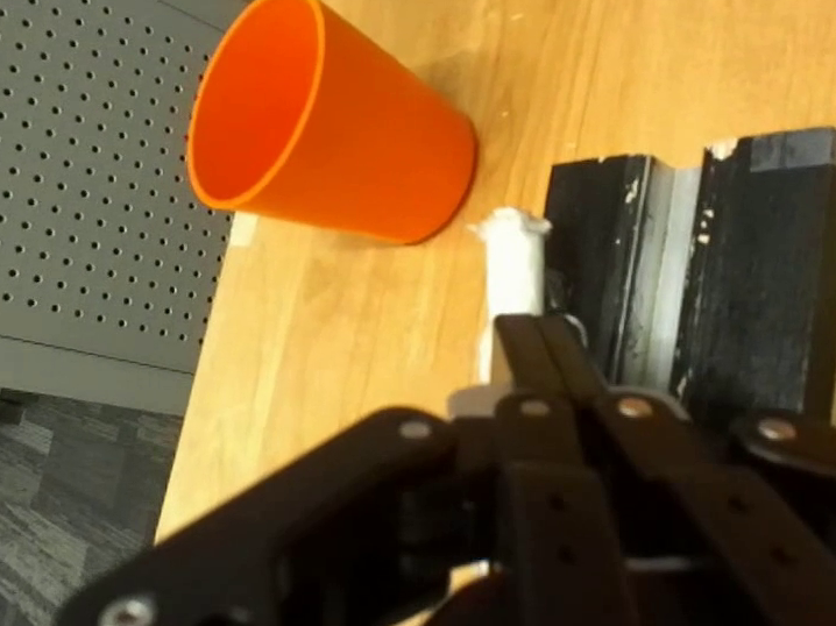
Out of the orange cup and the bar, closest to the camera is the bar.
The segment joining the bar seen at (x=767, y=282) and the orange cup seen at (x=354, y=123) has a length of 14.2 cm.
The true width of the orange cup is 6.8 cm.
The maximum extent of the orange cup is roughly 10.4 cm.
